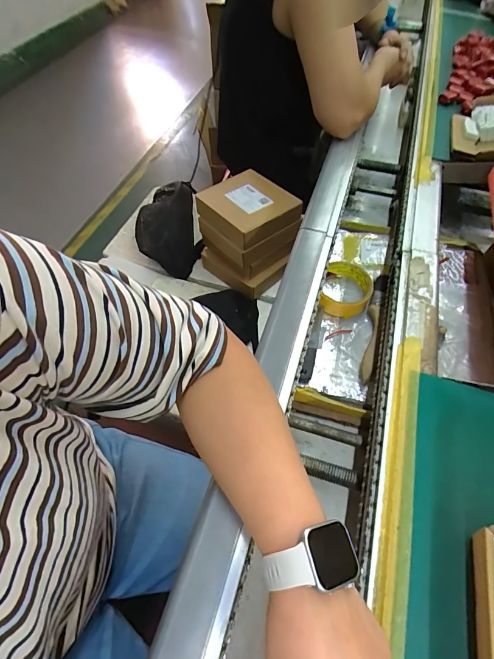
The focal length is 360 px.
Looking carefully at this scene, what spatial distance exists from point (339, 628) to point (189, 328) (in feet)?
0.749

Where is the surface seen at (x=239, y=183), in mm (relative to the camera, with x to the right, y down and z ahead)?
(-15, -294, 723)

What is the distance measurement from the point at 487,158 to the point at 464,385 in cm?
43.0

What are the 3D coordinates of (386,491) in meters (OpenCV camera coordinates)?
(0.124, 0.144, 0.319)

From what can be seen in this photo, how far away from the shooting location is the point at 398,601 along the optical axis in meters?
0.267

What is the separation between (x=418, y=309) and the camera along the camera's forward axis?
427 millimetres

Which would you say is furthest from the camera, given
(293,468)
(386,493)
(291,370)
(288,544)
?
(291,370)

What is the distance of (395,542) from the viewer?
29.0 centimetres

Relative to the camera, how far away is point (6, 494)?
0.199m

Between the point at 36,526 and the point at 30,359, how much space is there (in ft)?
0.357

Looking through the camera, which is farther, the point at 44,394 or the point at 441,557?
the point at 441,557

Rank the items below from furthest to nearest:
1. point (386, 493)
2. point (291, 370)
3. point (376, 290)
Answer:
point (376, 290)
point (291, 370)
point (386, 493)

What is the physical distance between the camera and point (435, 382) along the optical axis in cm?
37.2

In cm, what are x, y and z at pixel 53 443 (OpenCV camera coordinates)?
(-12.9, 7.6, 23.9)

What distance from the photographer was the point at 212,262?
753mm

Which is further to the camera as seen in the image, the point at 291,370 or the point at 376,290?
the point at 376,290

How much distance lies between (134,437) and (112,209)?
1.354 metres

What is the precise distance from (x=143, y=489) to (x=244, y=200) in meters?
0.519

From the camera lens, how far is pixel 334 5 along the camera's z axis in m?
0.675

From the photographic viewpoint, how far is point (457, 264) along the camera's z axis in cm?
60.1

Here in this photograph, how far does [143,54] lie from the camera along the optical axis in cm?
194.9

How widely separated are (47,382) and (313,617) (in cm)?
21.2

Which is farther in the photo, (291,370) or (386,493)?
(291,370)
